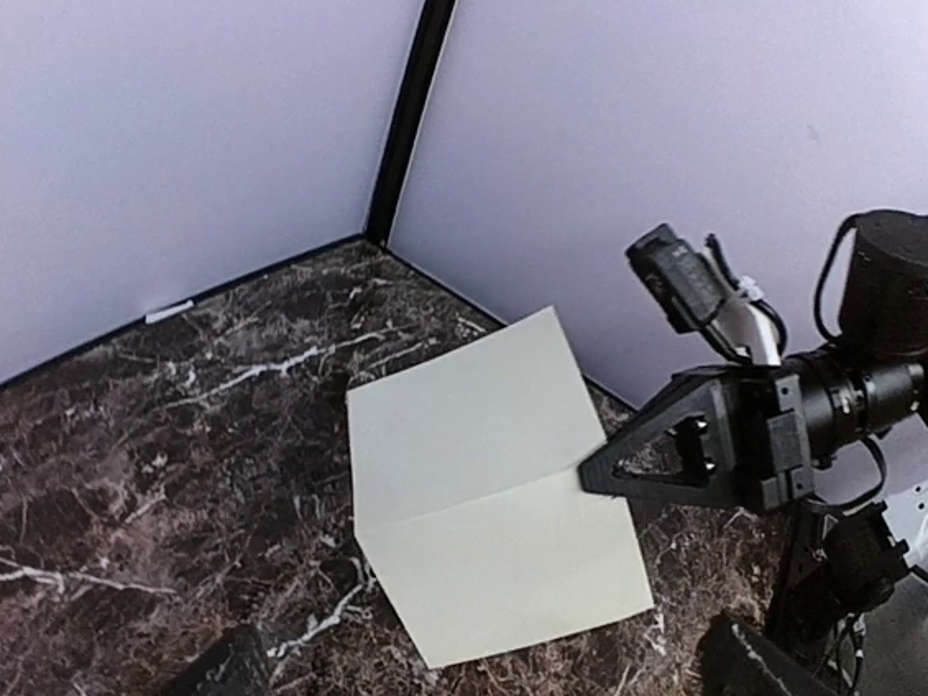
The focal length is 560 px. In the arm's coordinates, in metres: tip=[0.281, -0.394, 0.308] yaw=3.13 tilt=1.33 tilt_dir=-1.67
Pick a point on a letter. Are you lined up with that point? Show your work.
Letter: pixel (488, 485)
Spot straight below the gripper: below the image
Offset right in the image: about 0.041 m
Offset up in the image: about 0.138 m
Image right, in the arm's axes = (cos(yaw), sin(yaw)) = (cos(3.13), sin(3.13)) = (-1.000, 0.012)
Image up, in the arm's axes = (-sin(yaw), cos(yaw)) = (-0.012, -1.000)
Move = offset right * image right + offset up * image up = 0.041 * (-1.000, 0.012) + 0.138 * (-0.012, -1.000) = (-0.043, -0.138) m
Target = tip + move = (0.281, -0.394) + (-0.043, -0.138) = (0.238, -0.532) m
Length of the move = sqrt((-0.043)^2 + (-0.138)^2) = 0.145 m
Lined up (within 0.02 m)? 0.145 >= 0.02, so no
